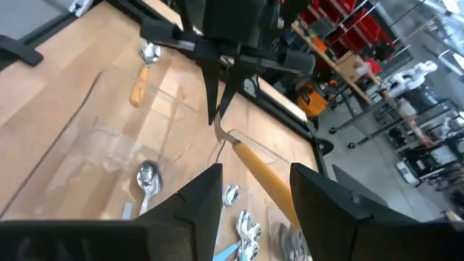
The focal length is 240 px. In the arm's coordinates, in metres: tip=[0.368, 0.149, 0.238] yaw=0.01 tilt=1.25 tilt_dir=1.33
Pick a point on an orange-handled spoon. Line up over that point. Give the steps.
Orange-handled spoon: pixel (259, 172)
Where the gripper would land: below the image
Gap right in the image ≈ 0.034 m
Gap up in the image ≈ 0.035 m
Image right, in the arm's axes = (cos(yaw), sin(yaw)) = (cos(0.01), sin(0.01)) = (1.000, 0.010)
Image up, in the arm's axes = (-sin(yaw), cos(yaw)) = (-0.010, 1.000)
Move = gap right × image right + gap up × image up = 0.034 × (1.000, 0.010) + 0.035 × (-0.010, 1.000) = (0.034, 0.035) m
New position = tip + move = (0.368, 0.149) + (0.034, 0.035) = (0.402, 0.184) m
Length of the move = √(0.034² + 0.035²) = 0.049 m
Lined up before the move (within 0.02 m)? 0.049 ≥ 0.02, so no
